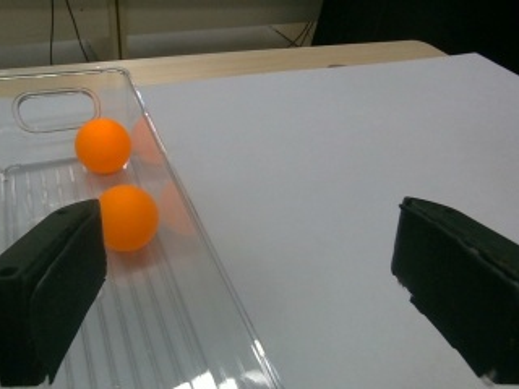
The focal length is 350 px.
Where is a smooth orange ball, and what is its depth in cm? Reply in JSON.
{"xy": [102, 138], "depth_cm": 24.6}
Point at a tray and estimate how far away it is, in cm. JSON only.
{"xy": [167, 336], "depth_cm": 19.4}
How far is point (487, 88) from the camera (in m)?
0.48
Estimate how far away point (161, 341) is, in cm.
19.2
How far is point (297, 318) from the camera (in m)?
0.21
